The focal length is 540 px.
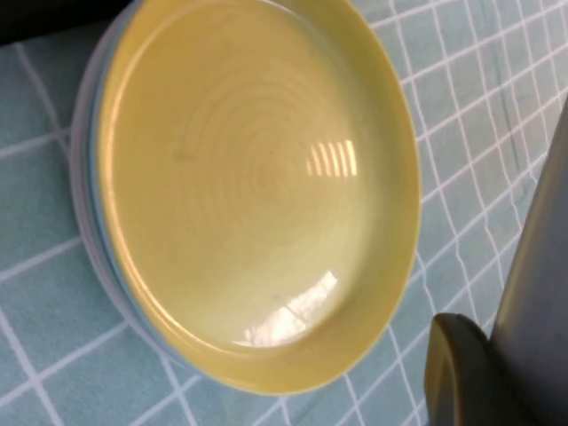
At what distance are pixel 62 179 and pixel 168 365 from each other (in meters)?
0.092

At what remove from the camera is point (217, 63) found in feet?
0.824

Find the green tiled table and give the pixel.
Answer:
(461, 116)

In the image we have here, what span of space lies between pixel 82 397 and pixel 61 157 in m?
0.094

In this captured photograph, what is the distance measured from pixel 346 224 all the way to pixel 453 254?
0.486 feet

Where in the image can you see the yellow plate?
(256, 177)

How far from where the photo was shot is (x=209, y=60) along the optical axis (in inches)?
9.78

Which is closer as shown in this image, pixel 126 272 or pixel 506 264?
pixel 126 272

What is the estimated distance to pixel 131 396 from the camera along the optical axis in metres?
0.226

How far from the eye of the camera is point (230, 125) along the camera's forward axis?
10.05 inches

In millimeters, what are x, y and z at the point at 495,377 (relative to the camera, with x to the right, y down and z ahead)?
(33, 25, 87)

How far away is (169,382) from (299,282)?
0.082 m

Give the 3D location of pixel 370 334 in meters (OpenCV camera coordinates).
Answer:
(0.045, 0.061, 0.287)

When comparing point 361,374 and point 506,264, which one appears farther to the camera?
point 506,264

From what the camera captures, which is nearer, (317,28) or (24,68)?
(24,68)

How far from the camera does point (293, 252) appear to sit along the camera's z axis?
28.1 cm

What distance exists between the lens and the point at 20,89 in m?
0.204

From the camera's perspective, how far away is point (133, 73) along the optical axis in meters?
0.222

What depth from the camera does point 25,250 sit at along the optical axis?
0.201m
